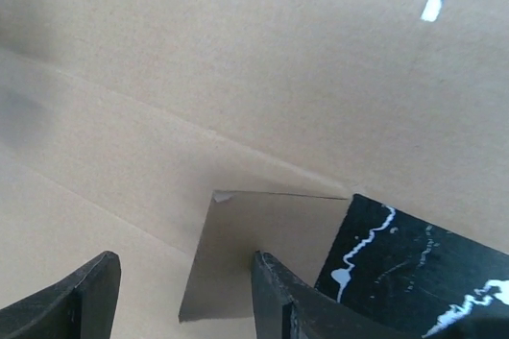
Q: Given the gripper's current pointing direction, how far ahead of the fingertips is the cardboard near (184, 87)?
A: 7.1 cm
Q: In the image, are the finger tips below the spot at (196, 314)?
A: no
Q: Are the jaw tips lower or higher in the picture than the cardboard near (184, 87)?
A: lower
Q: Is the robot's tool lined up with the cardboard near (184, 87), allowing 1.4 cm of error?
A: no
